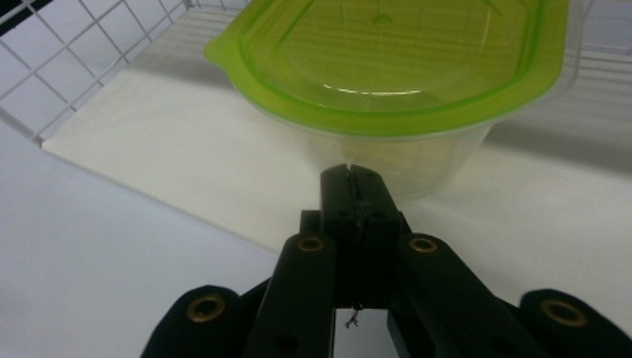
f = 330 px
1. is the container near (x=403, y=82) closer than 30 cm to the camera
Yep
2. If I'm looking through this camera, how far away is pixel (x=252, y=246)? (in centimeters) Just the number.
15.1
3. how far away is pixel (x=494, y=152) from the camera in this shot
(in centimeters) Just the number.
14.0
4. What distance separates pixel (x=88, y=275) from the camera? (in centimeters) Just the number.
15.7
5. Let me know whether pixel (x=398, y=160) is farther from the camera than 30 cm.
Nope
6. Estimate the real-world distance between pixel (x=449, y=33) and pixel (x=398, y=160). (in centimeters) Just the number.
10.1
